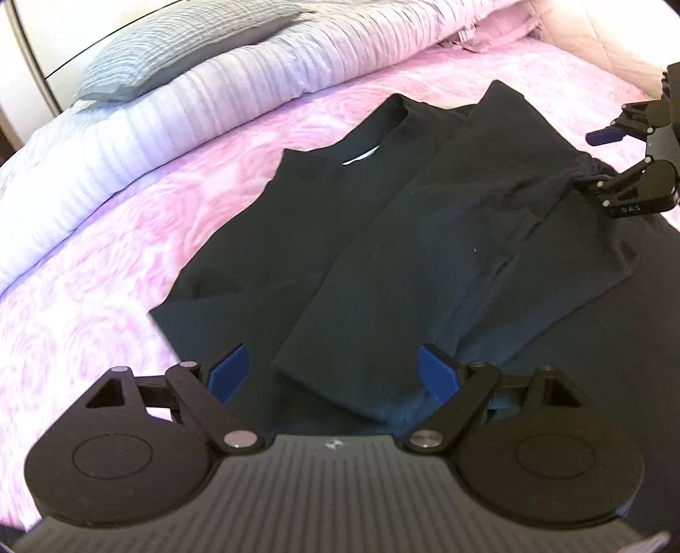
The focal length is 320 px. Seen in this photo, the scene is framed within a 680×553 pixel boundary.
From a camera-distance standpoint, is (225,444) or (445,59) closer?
(225,444)

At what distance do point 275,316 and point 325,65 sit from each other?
1.284 feet

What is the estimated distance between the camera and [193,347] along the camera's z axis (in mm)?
221

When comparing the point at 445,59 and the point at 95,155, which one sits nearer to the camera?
the point at 95,155

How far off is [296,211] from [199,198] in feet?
0.411

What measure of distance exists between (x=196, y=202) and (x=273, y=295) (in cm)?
16.6

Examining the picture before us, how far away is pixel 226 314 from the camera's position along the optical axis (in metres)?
0.231

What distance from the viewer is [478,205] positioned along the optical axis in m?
0.245

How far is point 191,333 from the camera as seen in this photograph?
0.742 ft

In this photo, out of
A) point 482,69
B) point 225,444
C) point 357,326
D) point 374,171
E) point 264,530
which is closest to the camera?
point 264,530

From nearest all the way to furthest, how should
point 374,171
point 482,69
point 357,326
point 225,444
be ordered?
point 225,444
point 357,326
point 374,171
point 482,69

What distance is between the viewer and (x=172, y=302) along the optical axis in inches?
9.57

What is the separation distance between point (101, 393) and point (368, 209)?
24.0 centimetres

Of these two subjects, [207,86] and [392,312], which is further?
[207,86]

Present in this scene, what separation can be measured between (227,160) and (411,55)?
1.210 ft

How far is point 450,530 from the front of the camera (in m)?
0.037

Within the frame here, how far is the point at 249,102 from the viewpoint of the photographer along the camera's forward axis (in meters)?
0.380

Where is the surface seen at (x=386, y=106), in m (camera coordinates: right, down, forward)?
(0.057, -0.207, 0.333)

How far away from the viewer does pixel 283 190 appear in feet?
0.960

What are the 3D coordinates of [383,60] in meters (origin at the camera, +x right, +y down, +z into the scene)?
(0.074, -0.362, 0.424)

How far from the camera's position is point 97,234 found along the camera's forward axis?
31.5cm

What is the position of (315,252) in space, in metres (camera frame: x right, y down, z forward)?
(-0.018, -0.023, 0.252)

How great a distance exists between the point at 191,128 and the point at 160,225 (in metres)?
0.157
